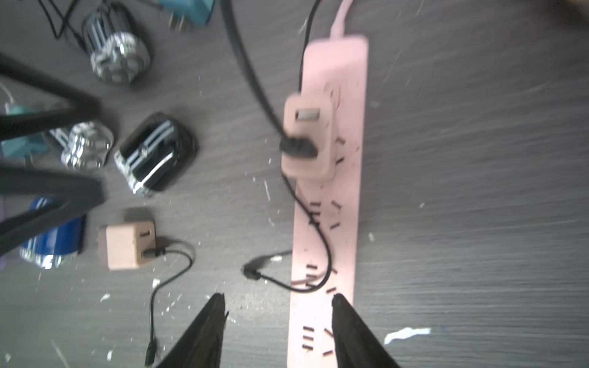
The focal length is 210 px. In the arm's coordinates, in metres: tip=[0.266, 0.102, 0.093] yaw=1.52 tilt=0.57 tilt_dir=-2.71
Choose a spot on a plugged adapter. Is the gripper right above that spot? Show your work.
Plugged adapter: at (309, 114)
Spot straight below the gripper: (308, 263)
Gap right in the picture ≈ 0.009 m
Gap up in the picture ≈ 0.087 m
Picture right, in the arm's axes = (cos(yaw), sin(yaw)) = (cos(1.52), sin(1.52)) = (0.051, 0.999)
Picture up, in the arm's axes = (-sin(yaw), cos(yaw)) = (-0.999, 0.051)
Move = gap right × picture right + gap up × picture up = 0.009 × (0.051, 0.999) + 0.087 × (-0.999, 0.051) = (-0.086, 0.013) m
Target = tip + move = (0.266, 0.102) + (-0.086, 0.013) = (0.180, 0.115) m
Length of the move = √((-0.086)² + 0.013²) = 0.087 m
Lined up (within 0.02 m)? 0.087 ≥ 0.02, so no
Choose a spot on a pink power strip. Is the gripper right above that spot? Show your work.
Pink power strip: at (336, 58)
Spot straight below the gripper: (308, 263)
Gap right in the picture ≈ 0.020 m
Gap up in the picture ≈ 0.137 m
Picture right, in the arm's axes = (cos(yaw), sin(yaw)) = (cos(1.52), sin(1.52)) = (0.051, 0.999)
Picture up, in the arm's axes = (-sin(yaw), cos(yaw)) = (-0.999, 0.051)
Move = gap right × picture right + gap up × picture up = 0.020 × (0.051, 0.999) + 0.137 × (-0.999, 0.051) = (-0.136, 0.027) m
Target = tip + move = (0.266, 0.102) + (-0.136, 0.027) = (0.130, 0.129) m
Length of the move = √((-0.136)² + 0.027²) = 0.139 m
Lined up (within 0.02 m)? 0.139 ≥ 0.02, so no
